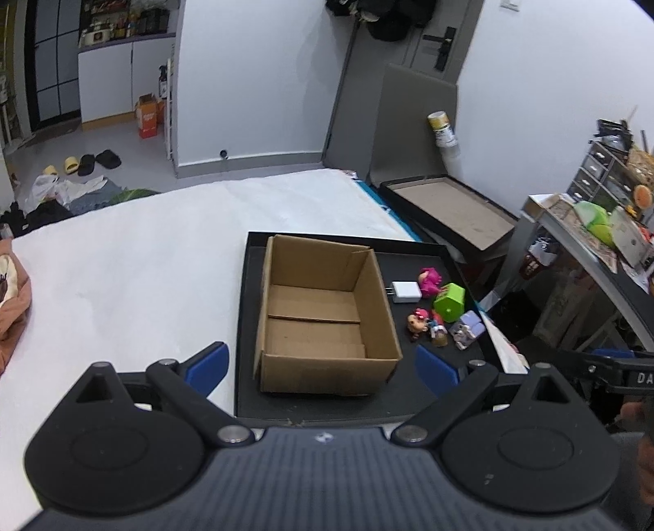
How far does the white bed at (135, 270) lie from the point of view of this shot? Approximately 474mm.
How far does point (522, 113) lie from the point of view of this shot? Approximately 782mm.
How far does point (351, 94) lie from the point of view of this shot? Approximately 1541mm.
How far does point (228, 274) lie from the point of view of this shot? Approximately 515mm.
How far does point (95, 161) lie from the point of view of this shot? Approximately 1489mm.
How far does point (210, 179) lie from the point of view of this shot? Approximately 1584mm.
